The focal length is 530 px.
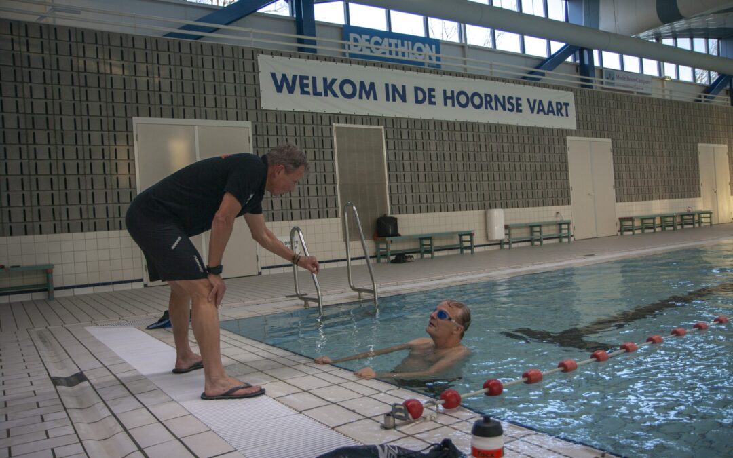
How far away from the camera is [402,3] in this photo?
32.4ft

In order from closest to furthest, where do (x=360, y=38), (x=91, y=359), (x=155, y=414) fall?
(x=155, y=414) < (x=91, y=359) < (x=360, y=38)

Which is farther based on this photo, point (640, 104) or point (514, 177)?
point (640, 104)

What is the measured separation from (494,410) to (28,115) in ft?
25.7

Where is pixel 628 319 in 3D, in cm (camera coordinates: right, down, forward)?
(207, 71, 418)

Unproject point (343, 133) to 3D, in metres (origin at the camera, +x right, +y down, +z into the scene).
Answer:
(-0.45, -1.85, 10.23)

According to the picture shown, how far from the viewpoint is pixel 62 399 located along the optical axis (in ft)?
8.34

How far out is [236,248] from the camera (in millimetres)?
9055

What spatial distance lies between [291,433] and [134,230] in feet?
4.10

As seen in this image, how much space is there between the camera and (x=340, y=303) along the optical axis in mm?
5645

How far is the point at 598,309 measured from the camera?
4656 millimetres

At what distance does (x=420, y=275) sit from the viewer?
763 cm

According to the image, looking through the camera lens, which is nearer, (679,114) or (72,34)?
(72,34)

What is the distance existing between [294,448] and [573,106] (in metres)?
14.3

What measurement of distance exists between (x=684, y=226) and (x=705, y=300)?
13907 millimetres

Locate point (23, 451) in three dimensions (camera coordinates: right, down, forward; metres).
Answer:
(-1.22, 0.79, 1.88)

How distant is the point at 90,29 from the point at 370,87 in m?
5.00

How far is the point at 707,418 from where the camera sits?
204 centimetres

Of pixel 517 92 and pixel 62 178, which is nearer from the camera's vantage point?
pixel 62 178

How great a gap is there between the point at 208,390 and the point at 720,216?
2025cm

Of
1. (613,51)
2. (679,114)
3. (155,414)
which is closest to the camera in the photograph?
(155,414)

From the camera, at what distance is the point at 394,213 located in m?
10.8

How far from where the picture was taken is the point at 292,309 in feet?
17.8
